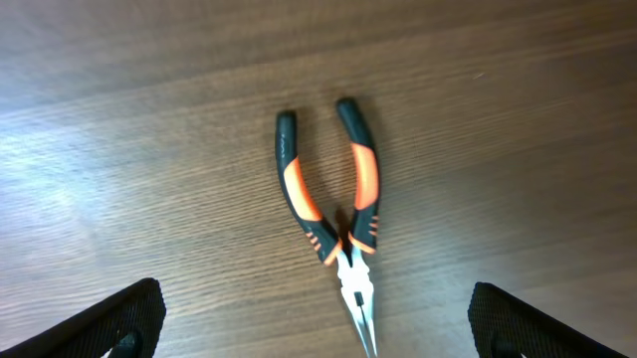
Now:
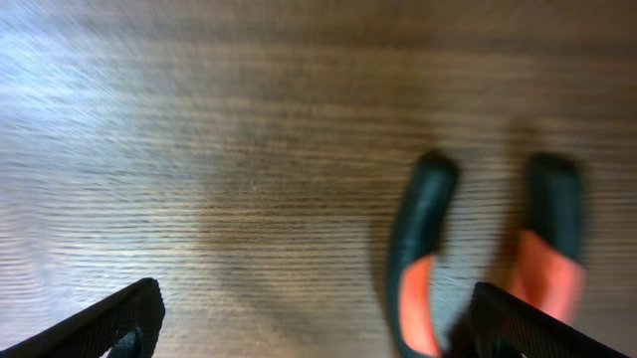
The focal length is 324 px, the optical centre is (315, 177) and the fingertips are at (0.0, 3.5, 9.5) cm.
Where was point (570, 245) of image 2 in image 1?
[360, 138]
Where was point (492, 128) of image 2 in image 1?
[313, 92]
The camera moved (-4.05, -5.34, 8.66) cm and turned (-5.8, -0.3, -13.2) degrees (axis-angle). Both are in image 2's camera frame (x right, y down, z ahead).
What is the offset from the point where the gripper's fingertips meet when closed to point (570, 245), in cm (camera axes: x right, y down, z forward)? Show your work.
Match in image 1: (360, 138)
Lens distortion: small
Without the rotation = (360, 138) rotated by (5.8, 0.3, 13.2) degrees = (374, 116)
Parallax in x = 374 - 570 = -196 px
Pixels from centre = 374 - 315 = 59 px
Depth = (focal length · move right - pixels from centre · move ahead) / parallax = (324 · (-4.05) - 59 · 8.66) / (-196) = (-1312.2 - 510.94) / (-196) = -1823.14 / (-196) = 9.3 cm
Right of the camera = (x - centre x) · depth / focal length = (570 - 315) · 9.3 / 324 = 7.3 cm
Down from the camera = (y - centre y) · depth / focal length = (245 - 177) · 9.3 / 324 = 2.0 cm
Offset = (right, down, depth) - fingertips = (7.3, 2.0, 9.3) - (0.0, 3.5, 9.5) = (7.3, -1.5, -0.2) cm
Between the fingers? no
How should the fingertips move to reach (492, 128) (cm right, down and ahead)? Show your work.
Match in image 1: (313, 92)
Lens distortion: small
Without the rotation = (313, 92) rotated by (5.8, 0.3, 13.2) degrees = (339, 58)
Parallax in x = 339 - 492 = -153 px
Pixels from centre = 339 - 315 = 24 px
Depth = (focal length · move right - pixels from centre · move ahead) / parallax = (324 · (-4.05) - 24 · 8.66) / (-153) = (-1312.2 - 207.84) / (-153) = -1520.04 / (-153) = 9.9 cm
Right of the camera = (x - centre x) · depth / focal length = (492 - 315) · 9.9 / 324 = 5.4 cm
Down from the camera = (y - centre y) · depth / focal length = (128 - 177) · 9.9 / 324 = -1.5 cm
Offset = (right, down, depth) - fingertips = (5.4, -1.5, 9.9) - (0.0, 3.5, 9.5) = (5.4, -5.0, 0.4) cm
Between the fingers? no
